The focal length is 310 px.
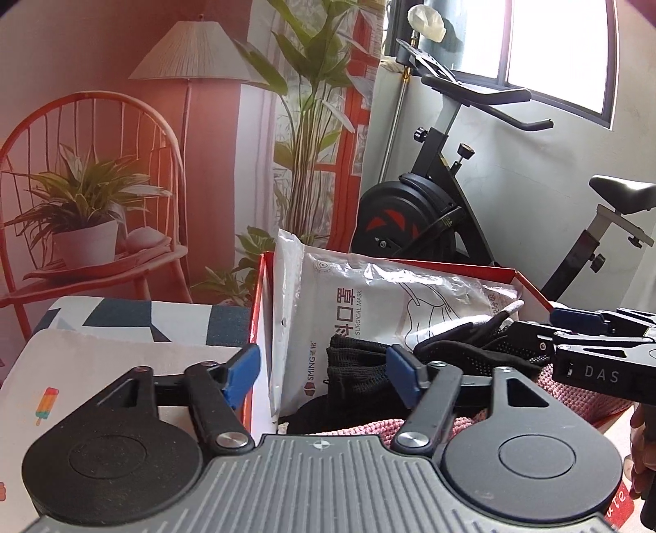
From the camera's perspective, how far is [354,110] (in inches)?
28.08

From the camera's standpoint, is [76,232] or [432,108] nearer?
[76,232]

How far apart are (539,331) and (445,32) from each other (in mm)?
1558

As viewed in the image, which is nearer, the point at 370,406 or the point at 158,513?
the point at 158,513

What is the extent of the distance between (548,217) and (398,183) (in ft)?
1.897

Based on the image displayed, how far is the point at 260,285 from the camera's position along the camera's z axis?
0.247 m

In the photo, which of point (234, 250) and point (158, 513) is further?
point (234, 250)

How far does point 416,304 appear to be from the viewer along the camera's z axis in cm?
28.3

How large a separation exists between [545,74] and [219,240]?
138.0cm

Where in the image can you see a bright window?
(557, 53)

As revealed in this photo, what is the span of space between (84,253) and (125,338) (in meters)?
0.280

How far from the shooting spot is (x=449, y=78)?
0.827m

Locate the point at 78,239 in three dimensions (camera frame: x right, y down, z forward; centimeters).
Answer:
(-46.5, -7.1, 44.5)

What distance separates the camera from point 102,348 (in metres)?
0.303

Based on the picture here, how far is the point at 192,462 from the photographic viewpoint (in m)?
0.050

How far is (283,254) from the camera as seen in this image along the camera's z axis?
25.9 centimetres

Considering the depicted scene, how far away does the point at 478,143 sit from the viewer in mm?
1018

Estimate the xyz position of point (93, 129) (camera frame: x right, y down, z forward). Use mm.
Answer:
(-397, -255, 373)
